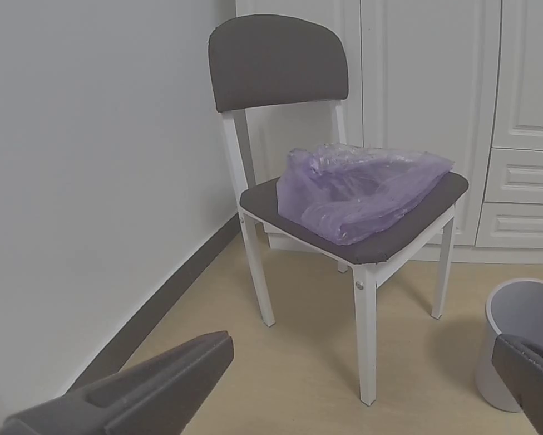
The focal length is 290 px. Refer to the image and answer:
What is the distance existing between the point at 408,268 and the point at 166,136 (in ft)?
3.11

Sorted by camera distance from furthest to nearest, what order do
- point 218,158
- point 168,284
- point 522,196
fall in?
point 218,158
point 168,284
point 522,196

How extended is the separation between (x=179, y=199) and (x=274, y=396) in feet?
2.29

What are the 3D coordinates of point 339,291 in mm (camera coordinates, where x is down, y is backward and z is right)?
(245, -919, 213)

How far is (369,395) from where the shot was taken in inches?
21.48

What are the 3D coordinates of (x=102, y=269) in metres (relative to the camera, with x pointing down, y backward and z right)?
(0.139, -0.761, -0.462)

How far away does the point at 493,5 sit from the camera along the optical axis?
0.49 metres

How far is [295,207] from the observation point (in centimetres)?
44.6

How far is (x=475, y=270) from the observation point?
0.84m

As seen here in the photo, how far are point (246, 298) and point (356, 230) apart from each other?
2.301 ft

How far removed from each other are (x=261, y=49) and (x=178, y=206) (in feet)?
2.07

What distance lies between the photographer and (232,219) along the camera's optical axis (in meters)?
1.34

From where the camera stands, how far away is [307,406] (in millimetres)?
602

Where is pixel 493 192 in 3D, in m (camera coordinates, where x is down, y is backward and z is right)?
(-0.073, -0.721, 0.686)

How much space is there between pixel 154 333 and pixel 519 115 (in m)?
1.30

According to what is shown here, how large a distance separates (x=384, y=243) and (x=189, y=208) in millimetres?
852

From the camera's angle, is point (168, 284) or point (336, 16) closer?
point (336, 16)

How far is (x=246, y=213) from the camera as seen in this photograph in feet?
2.06

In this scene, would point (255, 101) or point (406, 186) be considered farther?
point (255, 101)

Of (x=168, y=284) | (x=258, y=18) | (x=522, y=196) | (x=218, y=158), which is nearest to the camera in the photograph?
(x=258, y=18)

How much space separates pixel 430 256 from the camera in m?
0.94

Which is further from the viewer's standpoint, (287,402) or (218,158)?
(218,158)

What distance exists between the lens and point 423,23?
603 mm
